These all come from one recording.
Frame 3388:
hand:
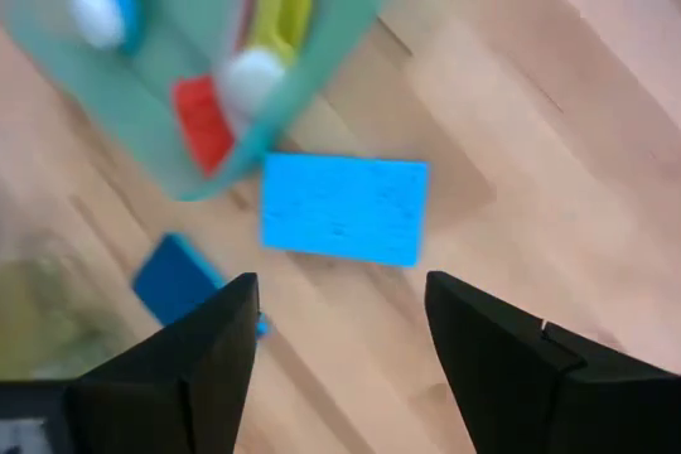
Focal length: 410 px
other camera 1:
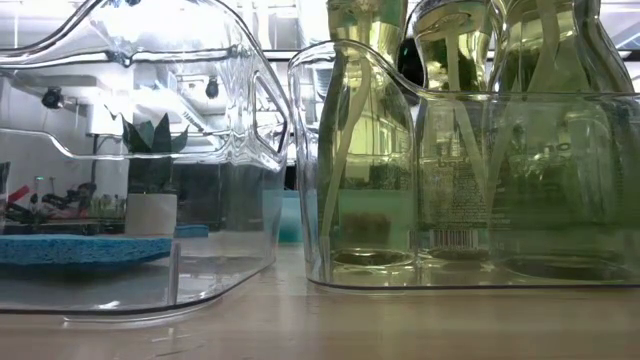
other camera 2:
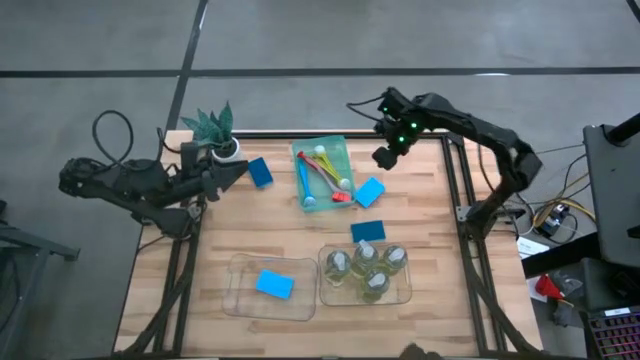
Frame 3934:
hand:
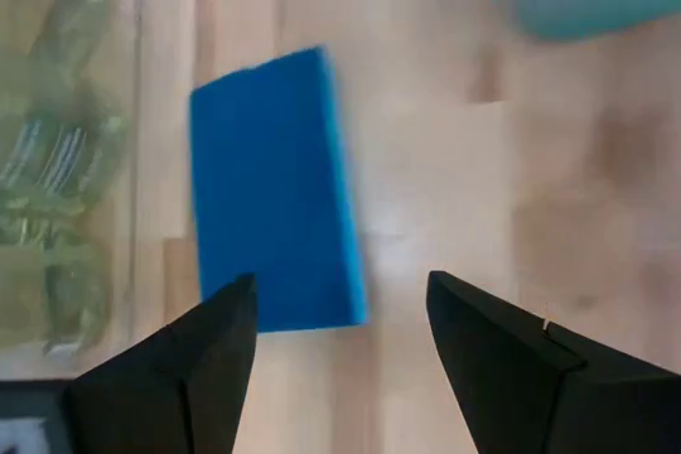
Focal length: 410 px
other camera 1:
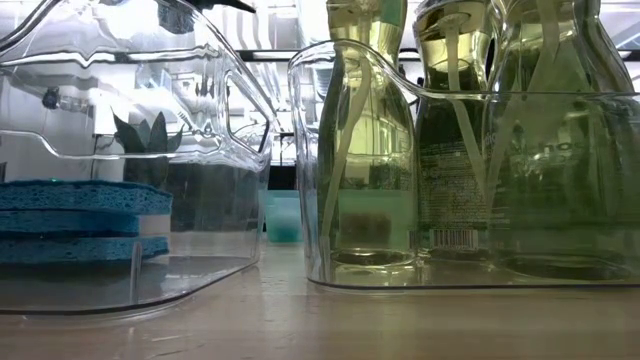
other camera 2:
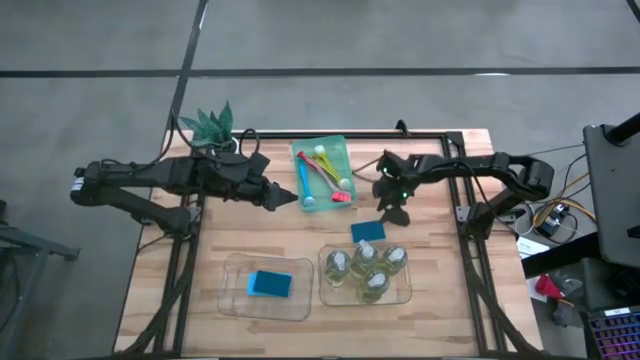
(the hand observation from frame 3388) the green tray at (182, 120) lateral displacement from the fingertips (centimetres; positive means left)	9.4
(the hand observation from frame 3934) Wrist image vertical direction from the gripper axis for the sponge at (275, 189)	up
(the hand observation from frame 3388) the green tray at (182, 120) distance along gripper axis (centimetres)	17.1
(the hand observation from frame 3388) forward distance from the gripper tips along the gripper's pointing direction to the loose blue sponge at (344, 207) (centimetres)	14.8
